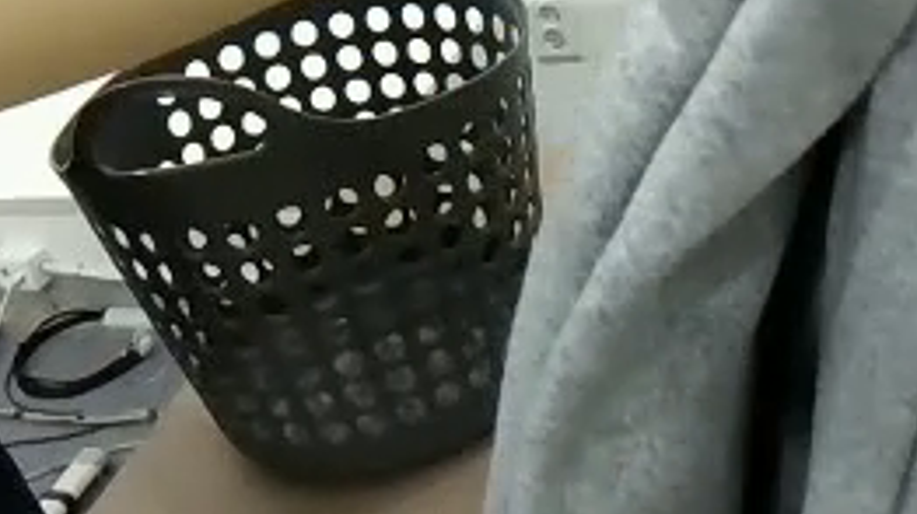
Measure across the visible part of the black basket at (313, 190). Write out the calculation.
Physical span ≈ 19.8 cm
Opposite edges: (150, 323), (532, 157)
Span in pixels = √((532 - 150)² + (323 - 157)²) = 417 px
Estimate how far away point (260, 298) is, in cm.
55.0
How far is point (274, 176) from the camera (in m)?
0.518
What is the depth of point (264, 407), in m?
0.594
